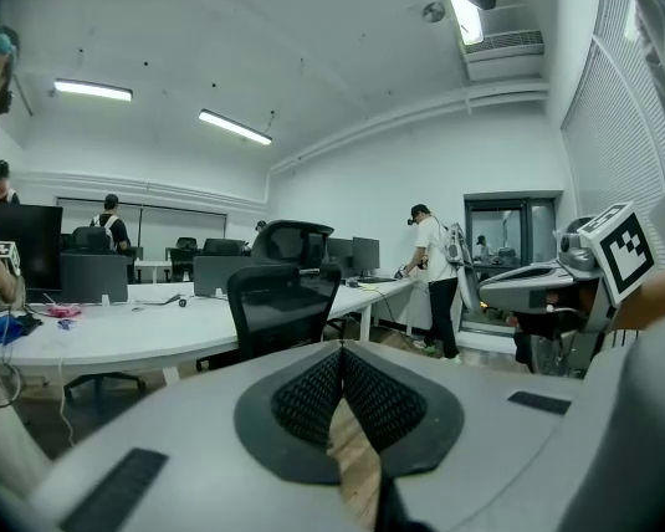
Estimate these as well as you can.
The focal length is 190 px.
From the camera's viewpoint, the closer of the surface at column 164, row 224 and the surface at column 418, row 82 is the surface at column 418, row 82.
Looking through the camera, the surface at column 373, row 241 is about 225 centimetres away.
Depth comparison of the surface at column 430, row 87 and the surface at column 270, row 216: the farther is the surface at column 270, row 216.
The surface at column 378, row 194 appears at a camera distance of 258 centimetres.
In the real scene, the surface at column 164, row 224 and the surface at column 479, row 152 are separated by 527 centimetres, point to point.
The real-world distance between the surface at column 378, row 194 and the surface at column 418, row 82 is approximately 173 centimetres.
